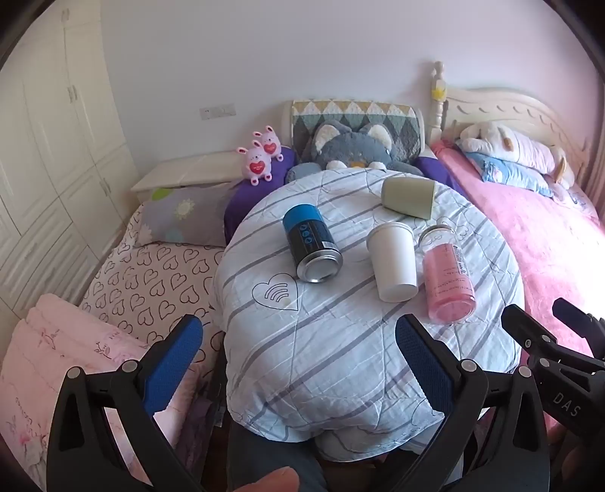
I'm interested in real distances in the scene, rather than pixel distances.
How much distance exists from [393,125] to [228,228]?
37.09 inches

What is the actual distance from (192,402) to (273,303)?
52.6cm

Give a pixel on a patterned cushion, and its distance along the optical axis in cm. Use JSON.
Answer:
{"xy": [355, 113], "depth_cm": 102.1}

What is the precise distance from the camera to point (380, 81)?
3.250 ft

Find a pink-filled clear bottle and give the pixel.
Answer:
(447, 278)

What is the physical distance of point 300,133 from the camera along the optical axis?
1097 mm

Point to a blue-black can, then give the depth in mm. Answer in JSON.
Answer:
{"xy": [311, 242], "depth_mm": 309}

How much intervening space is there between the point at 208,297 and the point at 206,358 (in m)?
0.253

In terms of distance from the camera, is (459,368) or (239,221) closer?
(459,368)

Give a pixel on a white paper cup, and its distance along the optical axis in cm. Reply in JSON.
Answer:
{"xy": [392, 262], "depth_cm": 28.2}

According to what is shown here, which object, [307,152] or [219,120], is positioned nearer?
[307,152]

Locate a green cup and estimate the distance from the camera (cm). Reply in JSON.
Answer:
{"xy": [408, 197], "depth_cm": 39.6}

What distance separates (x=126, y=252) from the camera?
3.582 feet

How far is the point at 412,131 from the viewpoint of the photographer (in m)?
0.986

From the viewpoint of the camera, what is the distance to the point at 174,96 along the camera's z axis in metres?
1.200

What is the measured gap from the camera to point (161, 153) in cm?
153.3

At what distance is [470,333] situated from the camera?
23.7 centimetres

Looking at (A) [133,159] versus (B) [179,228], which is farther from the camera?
(A) [133,159]

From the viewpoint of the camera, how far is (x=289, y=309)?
0.304 m

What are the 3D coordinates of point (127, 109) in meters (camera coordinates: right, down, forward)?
(-1.373, -1.126, 1.256)

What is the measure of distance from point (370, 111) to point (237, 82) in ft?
2.653

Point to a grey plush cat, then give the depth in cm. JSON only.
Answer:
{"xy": [355, 150], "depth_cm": 96.7}

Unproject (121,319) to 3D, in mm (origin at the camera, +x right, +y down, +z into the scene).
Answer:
(-778, 313, 785)
